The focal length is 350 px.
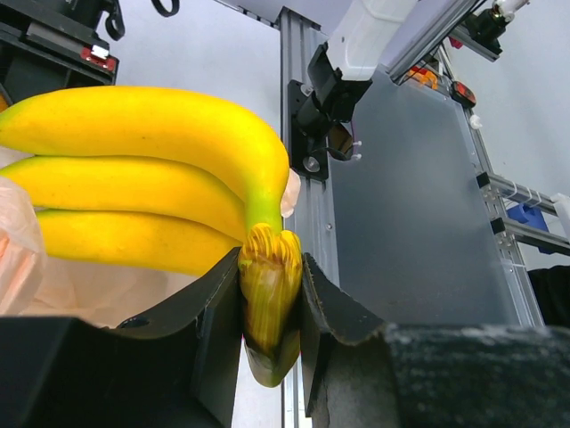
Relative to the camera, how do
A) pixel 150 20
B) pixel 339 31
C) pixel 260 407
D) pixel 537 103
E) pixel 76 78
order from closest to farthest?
pixel 76 78, pixel 260 407, pixel 339 31, pixel 150 20, pixel 537 103

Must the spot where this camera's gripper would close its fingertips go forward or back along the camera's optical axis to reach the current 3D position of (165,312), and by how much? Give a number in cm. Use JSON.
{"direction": "back", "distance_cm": 6.8}

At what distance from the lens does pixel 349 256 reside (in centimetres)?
53.0

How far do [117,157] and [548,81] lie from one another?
106.28 inches

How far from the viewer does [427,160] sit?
748 millimetres

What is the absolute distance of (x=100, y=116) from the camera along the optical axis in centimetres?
16.3

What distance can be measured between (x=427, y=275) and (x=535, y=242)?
38.6 cm

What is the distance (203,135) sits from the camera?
0.525ft

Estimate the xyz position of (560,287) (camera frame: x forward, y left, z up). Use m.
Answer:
(0.915, -0.734, -0.183)

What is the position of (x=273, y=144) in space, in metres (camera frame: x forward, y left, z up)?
(0.160, 0.004, 0.034)

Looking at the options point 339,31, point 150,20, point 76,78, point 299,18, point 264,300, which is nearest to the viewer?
point 264,300

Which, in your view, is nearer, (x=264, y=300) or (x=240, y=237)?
(x=264, y=300)

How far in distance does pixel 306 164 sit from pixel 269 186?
417mm

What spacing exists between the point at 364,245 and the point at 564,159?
82.40 inches

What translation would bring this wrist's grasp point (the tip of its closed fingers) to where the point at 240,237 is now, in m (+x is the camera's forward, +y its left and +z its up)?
(0.021, 0.016, 0.008)

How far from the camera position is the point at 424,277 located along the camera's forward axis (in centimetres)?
58.8

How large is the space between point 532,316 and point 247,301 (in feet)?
2.550

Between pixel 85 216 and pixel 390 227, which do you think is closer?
pixel 85 216

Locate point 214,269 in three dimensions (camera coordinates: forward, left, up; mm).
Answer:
(117, 23, -17)

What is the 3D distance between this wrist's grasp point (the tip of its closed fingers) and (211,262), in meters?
0.045

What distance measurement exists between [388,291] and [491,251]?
12.74 inches

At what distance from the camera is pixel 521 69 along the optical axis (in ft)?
7.387

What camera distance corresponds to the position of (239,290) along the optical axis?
4.75 inches

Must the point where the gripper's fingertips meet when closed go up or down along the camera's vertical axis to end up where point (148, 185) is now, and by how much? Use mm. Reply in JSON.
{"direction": "up", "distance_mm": 33}

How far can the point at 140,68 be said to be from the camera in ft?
1.614

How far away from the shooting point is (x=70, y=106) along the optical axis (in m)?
0.166

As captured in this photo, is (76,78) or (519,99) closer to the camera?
(76,78)
